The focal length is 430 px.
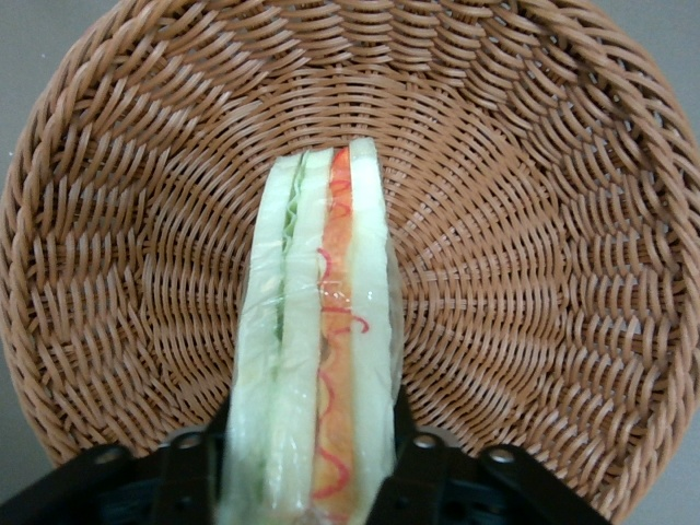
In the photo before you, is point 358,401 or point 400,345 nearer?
point 358,401

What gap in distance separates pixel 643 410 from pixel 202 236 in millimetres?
215

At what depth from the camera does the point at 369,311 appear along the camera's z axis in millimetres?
134

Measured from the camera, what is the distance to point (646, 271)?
178mm

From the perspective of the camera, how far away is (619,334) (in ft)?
0.621

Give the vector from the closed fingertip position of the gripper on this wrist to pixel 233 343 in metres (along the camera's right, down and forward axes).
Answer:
(-0.050, -0.013, 0.058)

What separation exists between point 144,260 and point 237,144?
0.077m

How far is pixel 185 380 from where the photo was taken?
0.731 feet

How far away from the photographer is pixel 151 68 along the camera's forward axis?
172 millimetres

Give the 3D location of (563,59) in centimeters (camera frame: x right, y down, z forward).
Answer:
(8.0, -8.0, 16.1)

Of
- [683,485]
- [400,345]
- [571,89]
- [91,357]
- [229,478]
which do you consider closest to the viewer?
[229,478]

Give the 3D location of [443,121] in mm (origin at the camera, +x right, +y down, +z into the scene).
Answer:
(43, -69, 201)

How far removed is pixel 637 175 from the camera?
0.169 meters

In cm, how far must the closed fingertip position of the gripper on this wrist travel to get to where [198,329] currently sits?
9.0

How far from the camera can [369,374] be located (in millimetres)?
125

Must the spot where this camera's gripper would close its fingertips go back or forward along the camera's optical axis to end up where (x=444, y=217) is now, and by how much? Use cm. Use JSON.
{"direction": "forward", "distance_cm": 4.4}

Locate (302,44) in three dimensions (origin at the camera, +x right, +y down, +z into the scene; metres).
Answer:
(-0.023, -0.100, 0.188)

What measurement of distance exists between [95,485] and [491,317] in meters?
0.172

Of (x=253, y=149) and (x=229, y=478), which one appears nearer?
(x=229, y=478)

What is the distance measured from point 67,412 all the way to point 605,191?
259 mm

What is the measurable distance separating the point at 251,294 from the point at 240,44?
0.369 ft

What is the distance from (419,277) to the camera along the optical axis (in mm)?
213

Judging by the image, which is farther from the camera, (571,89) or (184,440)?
(571,89)

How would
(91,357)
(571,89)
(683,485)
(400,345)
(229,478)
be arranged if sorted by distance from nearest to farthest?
(229,478)
(400,345)
(571,89)
(91,357)
(683,485)

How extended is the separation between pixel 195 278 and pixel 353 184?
0.345 ft

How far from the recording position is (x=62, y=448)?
187 mm

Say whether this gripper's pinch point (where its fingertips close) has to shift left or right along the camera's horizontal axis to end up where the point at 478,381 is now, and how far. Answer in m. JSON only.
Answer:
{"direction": "right", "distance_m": 0.076}
